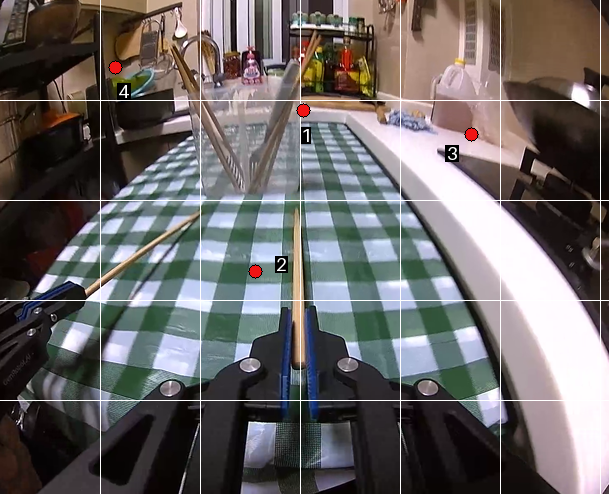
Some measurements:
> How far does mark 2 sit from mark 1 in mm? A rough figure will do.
My estimate is 666mm.
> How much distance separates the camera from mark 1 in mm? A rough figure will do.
Roughly 724mm from the viewpoint.
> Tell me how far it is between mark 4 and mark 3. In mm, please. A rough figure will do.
It's about 1742mm.
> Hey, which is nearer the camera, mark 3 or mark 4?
Going with mark 3.
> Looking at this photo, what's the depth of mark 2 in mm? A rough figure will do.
It's 233mm away.
